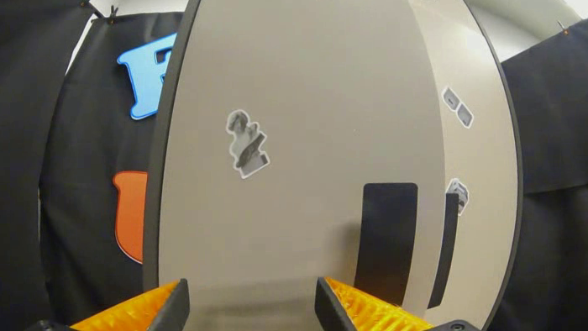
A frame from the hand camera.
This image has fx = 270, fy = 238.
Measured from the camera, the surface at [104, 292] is 0.574m away.
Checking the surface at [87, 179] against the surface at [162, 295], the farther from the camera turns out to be the surface at [87, 179].
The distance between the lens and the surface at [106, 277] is 0.586m.
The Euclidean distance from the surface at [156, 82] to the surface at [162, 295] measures 0.827m.
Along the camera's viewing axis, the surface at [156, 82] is 0.749m out.
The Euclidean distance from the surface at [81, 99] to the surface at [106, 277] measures 0.643m.
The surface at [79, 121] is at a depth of 0.626m.
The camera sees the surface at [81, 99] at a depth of 0.637m.
